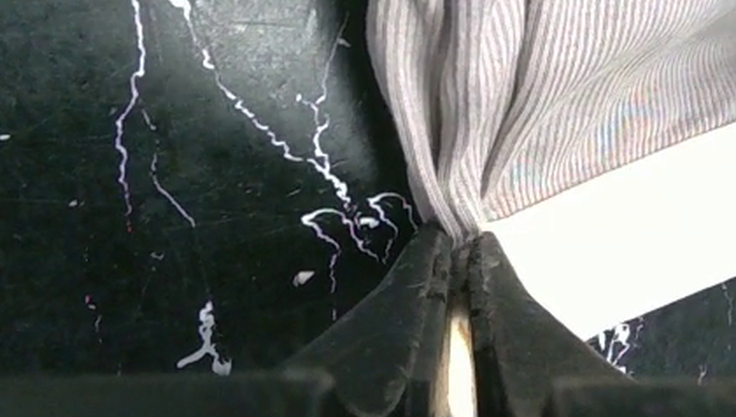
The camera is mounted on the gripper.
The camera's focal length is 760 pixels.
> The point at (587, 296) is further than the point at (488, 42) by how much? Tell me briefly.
It's 4.2 cm farther away.
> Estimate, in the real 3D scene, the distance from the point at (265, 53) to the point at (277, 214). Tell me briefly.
About 2.8 cm apart.
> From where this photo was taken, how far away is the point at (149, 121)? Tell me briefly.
Close to 11.7 cm.
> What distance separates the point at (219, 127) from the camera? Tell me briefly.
It's 12.3 cm away.
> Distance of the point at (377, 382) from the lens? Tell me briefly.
7.8 cm or so.
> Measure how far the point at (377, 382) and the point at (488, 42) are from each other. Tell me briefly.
I get 6.7 cm.
